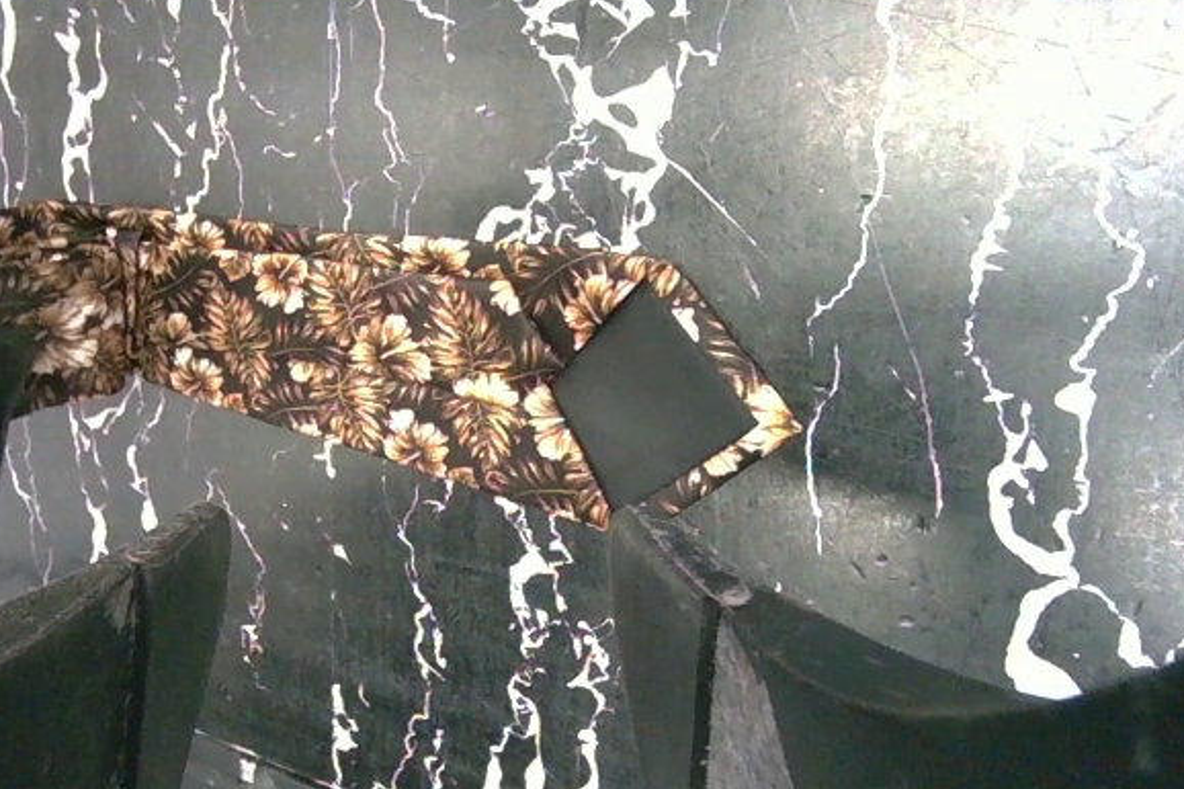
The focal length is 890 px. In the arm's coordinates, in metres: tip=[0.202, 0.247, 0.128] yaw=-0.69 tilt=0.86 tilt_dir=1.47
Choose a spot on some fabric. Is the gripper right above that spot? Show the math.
Fabric: pixel (384, 341)
Going straight down, the gripper lands at: (642, 420)
Error right in the image ≈ -0.081 m
Error up in the image ≈ 0.018 m
Image right, in the arm's axes = (cos(yaw), sin(yaw)) = (cos(-0.69), sin(-0.69)) = (0.771, -0.637)
Image up, in the arm's axes = (-sin(yaw), cos(yaw)) = (0.637, 0.771)
Move = error right × image right + error up × image up = -0.081 × (0.771, -0.637) + 0.018 × (0.637, 0.771) = (-0.051, 0.065) m
New position = tip + move = (0.202, 0.247) + (-0.051, 0.065) = (0.151, 0.312) m
Distance to move = √((-0.051)² + 0.065²) = 0.083 m
Lined up (within 0.02 m)? 0.083 ≥ 0.02, so no
